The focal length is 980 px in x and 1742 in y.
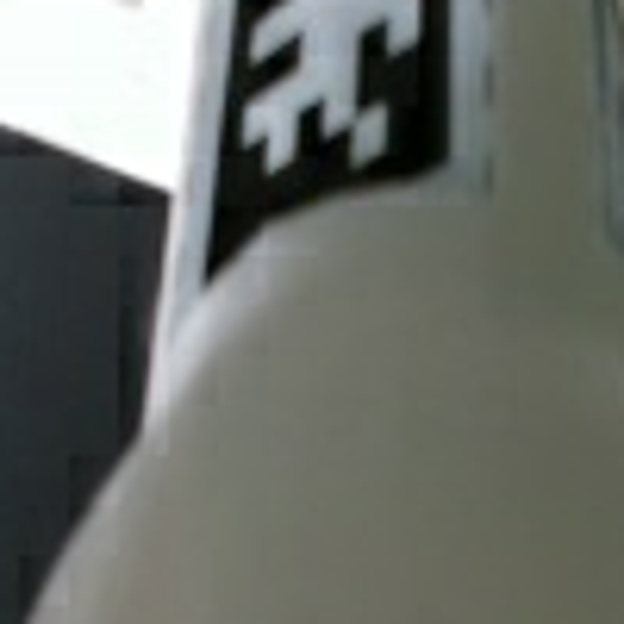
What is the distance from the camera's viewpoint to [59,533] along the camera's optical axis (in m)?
0.27

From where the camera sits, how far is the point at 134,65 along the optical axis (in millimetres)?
161

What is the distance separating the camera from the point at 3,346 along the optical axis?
23.8 centimetres

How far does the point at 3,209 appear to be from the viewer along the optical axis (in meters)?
0.22

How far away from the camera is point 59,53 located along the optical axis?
0.16 m

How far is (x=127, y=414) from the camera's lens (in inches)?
9.63

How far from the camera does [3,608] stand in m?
0.28

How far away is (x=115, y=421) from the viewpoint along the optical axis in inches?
9.67

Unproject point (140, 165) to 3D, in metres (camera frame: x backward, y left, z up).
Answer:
(-0.169, 0.029, 0.014)

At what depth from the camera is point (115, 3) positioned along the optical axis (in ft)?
0.52
